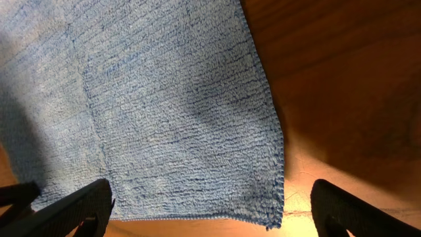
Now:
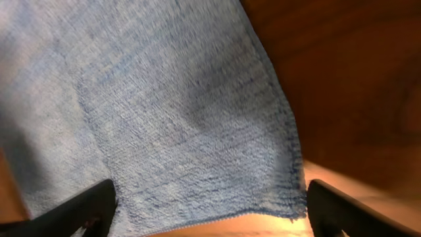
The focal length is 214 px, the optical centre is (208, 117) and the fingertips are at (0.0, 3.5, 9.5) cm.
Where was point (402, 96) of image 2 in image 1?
[411, 109]
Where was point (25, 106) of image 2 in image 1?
[29, 80]
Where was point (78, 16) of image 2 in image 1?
[91, 4]
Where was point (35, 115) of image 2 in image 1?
[38, 90]
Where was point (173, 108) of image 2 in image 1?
[170, 109]
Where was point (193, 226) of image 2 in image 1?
[173, 220]
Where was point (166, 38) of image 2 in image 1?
[172, 42]
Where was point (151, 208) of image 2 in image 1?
[138, 196]
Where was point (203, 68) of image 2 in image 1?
[203, 78]
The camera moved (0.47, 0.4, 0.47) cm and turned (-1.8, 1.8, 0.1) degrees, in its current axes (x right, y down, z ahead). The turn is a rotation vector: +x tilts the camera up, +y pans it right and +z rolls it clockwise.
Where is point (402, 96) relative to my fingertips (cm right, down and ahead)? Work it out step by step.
Match in image 1: (411, 109)
Lens distortion: small
With the camera's turn undone = (411, 109) rotated by (1.8, -1.8, -0.1) degrees = (399, 102)
Parallax in y = 102 - 96 = 6 px, too small to triangulate
Depth by eye ≈ 9.0 cm
Right of the camera = (x - centre x) × depth / focal length = (402 - 208) × 9.0 / 214 = 8.2 cm
Down from the camera = (y - centre y) × depth / focal length = (96 - 117) × 9.0 / 214 = -0.9 cm
Offset = (right, down, depth) - fingertips = (8.2, -0.9, 9.0) - (0.0, 3.5, 9.5) = (8.2, -4.4, -0.5) cm
Would closing now pinch that exact spot? no
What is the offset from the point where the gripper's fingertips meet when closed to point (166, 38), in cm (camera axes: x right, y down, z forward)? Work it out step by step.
Match in image 1: (172, 42)
Lens distortion: small
With the camera's turn undone = (172, 42) rotated by (1.8, -1.8, -0.1) degrees = (164, 34)
Parallax in y = 34 - 38 = -4 px, too small to triangulate
Depth by eye ≈ 13.2 cm
Right of the camera = (x - centre x) × depth / focal length = (166 - 208) × 13.2 / 214 = -2.6 cm
Down from the camera = (y - centre y) × depth / focal length = (38 - 117) × 13.2 / 214 = -4.9 cm
Offset = (right, down, depth) - fingertips = (-2.6, -4.9, 13.2) - (0.0, 3.5, 9.5) = (-2.6, -8.4, 3.7) cm
Would closing now pinch that exact spot? no
